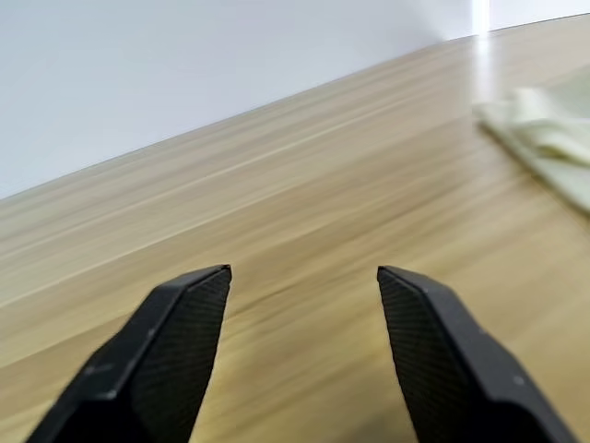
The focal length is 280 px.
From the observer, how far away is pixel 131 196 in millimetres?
340

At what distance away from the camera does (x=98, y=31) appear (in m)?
0.449

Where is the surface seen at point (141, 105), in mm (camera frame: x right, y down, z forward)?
(-291, -246, 514)

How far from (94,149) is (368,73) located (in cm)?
54.0

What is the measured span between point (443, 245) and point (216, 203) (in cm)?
20.6

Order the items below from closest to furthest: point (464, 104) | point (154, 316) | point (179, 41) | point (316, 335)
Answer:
point (154, 316), point (316, 335), point (464, 104), point (179, 41)

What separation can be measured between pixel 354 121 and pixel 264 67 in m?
0.302

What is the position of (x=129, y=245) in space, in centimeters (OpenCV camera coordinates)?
(-15.3, 0.5, 25.2)

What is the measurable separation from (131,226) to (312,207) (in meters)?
0.186

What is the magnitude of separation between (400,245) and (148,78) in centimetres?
55.1

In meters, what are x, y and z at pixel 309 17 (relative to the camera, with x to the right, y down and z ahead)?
(0.018, -0.423, 0.534)

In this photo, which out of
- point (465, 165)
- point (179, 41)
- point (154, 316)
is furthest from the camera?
point (179, 41)

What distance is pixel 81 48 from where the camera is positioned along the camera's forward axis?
0.453 metres

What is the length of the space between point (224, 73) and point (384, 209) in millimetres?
485

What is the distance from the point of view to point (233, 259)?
202 mm

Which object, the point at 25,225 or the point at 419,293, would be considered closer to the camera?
the point at 419,293

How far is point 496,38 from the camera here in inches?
20.02

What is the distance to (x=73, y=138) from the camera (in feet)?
1.660

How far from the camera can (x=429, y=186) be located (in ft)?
0.688

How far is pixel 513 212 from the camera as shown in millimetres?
170

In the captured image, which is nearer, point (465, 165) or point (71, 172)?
point (465, 165)

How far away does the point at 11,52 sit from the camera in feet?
1.396
